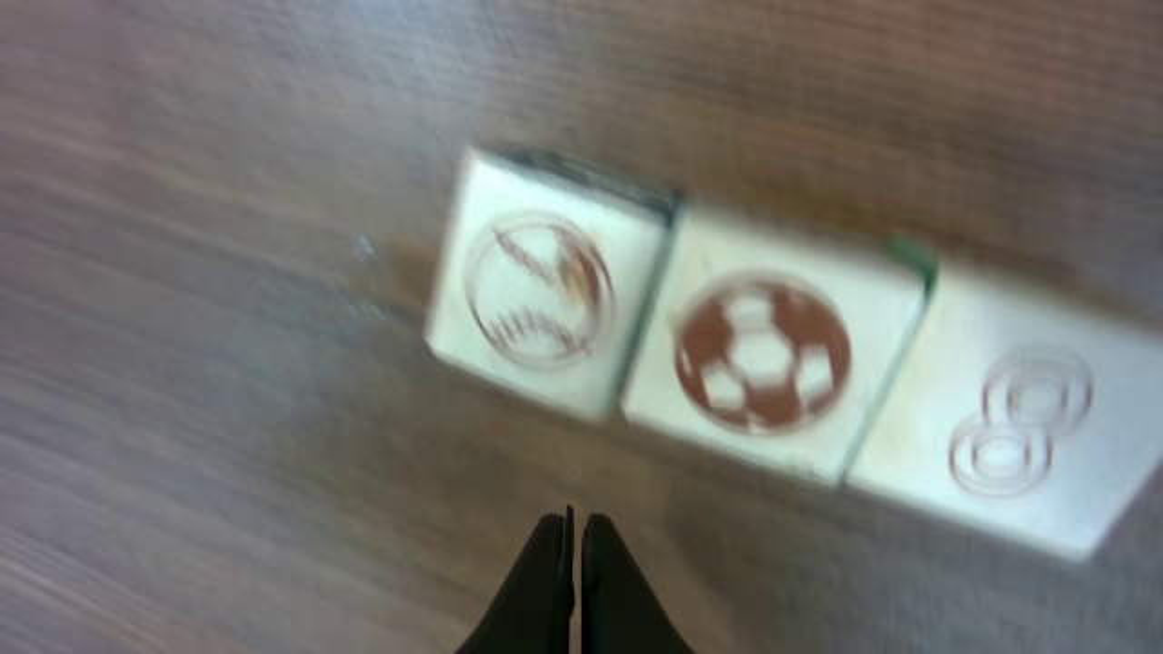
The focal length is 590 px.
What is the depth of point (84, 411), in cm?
15.8
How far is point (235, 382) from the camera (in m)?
0.14
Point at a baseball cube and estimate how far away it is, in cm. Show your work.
Pixel: (555, 237)
Edge pixels: (444, 246), (639, 309)
Apparent size = sqrt((639 - 444)^2 + (309 - 246)^2) = 205 px
True size ≈ 2.8 cm
Depth = focal length * true size / apparent size = 590 * 2.8 / 205 = 8.1 cm
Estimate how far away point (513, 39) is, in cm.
9.9
